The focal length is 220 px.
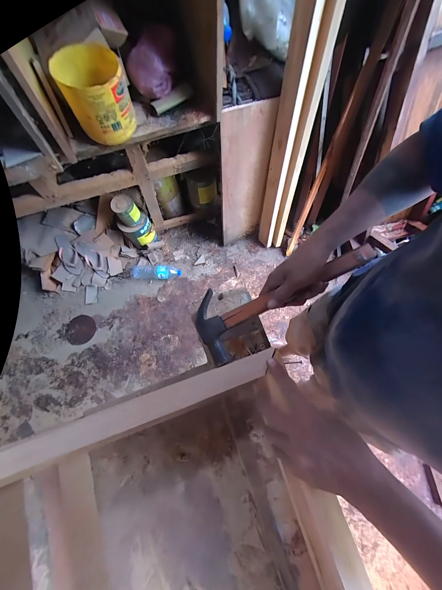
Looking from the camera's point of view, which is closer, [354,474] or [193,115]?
[354,474]

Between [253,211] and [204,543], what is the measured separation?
124.6 centimetres

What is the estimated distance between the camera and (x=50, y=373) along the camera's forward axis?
1150 mm

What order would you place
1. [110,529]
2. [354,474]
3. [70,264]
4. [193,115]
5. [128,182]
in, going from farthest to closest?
[70,264]
[128,182]
[193,115]
[110,529]
[354,474]

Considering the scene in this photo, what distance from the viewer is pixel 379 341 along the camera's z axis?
0.865 ft

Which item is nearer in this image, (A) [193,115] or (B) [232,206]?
(A) [193,115]

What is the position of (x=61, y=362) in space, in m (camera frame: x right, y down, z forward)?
(-0.847, 0.356, 1.167)

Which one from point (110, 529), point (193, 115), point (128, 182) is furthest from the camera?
point (128, 182)

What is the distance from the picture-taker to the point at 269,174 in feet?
3.459

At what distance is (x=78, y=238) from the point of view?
1250 mm

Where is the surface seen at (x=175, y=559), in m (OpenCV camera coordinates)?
(-0.071, 0.414, 0.344)

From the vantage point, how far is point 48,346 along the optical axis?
1194 millimetres

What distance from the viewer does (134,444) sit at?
1.288 feet

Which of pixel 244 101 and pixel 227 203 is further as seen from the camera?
pixel 227 203

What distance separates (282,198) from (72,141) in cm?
93.8

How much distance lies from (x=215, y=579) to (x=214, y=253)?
1.219 meters

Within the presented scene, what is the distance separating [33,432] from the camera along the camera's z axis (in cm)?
103.4

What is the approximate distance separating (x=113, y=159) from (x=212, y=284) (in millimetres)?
741

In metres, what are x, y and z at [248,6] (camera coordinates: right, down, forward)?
(0.085, -0.880, 0.670)

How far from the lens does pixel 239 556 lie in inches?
13.43

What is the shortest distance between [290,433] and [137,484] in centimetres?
28.6

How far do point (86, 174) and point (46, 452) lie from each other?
3.690 ft

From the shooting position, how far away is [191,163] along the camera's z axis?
0.972m
